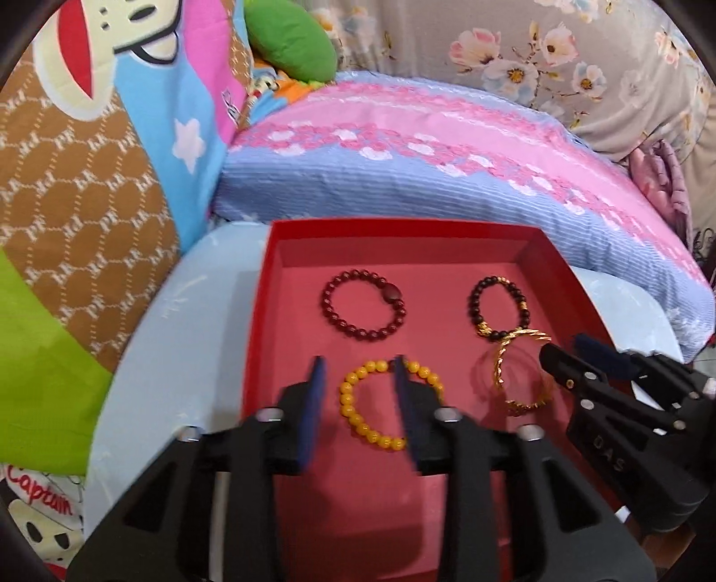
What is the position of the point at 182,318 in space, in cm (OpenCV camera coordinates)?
(-13.8, 2.2, 18.5)

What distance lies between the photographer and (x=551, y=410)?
15.2cm

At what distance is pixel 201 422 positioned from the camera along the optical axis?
139mm

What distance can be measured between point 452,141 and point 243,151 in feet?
1.008

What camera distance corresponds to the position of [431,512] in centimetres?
11.4

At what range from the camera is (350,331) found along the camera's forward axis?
0.186 meters

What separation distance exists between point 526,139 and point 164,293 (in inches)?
28.95

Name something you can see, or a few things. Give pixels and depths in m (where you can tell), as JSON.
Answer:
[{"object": "dark red bead bracelet", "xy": [325, 301]}, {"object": "black bead bracelet", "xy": [474, 307]}, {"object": "yellow bead bracelet", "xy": [353, 418]}, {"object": "red tray", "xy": [402, 223], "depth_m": 0.203}]

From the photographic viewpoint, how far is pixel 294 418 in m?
0.077

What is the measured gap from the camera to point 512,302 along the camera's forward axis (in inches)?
8.43

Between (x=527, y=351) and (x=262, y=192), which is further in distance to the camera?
(x=262, y=192)

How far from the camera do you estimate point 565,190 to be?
1.060 ft

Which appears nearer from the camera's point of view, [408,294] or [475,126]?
[408,294]

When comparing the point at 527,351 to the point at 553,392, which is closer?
the point at 553,392

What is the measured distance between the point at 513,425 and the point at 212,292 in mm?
247

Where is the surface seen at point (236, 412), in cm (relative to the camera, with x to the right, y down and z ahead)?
(-7.5, 7.5, 14.7)

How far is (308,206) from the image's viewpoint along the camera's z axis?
1.004ft

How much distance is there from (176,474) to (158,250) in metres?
0.208
